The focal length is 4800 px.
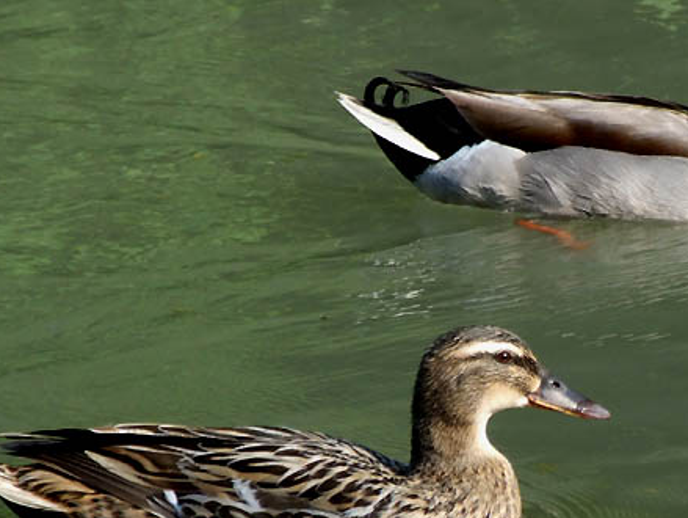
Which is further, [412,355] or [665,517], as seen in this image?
[412,355]

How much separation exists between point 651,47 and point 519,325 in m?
7.63

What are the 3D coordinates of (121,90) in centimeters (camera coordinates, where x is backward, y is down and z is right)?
(-2598, -91, -120)

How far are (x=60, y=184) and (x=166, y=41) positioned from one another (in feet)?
13.5

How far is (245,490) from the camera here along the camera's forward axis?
14.8 m

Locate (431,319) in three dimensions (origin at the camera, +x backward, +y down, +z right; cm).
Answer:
(-1973, 25, 36)

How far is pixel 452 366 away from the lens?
15.4m

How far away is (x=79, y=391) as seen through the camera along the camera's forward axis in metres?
18.0

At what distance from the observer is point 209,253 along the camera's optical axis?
2136 cm

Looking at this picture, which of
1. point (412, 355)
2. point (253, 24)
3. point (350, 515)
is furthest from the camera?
point (253, 24)

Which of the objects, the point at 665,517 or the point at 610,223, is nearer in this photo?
the point at 665,517

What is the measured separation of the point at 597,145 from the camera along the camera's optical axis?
23.4m

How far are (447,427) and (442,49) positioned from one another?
11.8 meters

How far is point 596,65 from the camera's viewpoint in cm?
2665

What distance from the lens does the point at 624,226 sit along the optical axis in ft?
76.2

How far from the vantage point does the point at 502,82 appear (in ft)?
86.3

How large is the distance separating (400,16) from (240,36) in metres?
1.07

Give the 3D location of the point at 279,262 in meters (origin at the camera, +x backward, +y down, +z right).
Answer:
(-21.20, 0.02, -0.28)

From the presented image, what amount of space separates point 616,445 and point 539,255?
5.67 metres

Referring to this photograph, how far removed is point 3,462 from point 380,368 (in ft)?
7.56

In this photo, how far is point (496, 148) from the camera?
2384cm

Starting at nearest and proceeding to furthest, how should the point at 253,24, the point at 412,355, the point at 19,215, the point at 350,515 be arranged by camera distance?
the point at 350,515 < the point at 412,355 < the point at 19,215 < the point at 253,24

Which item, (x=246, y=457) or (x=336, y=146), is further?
(x=336, y=146)
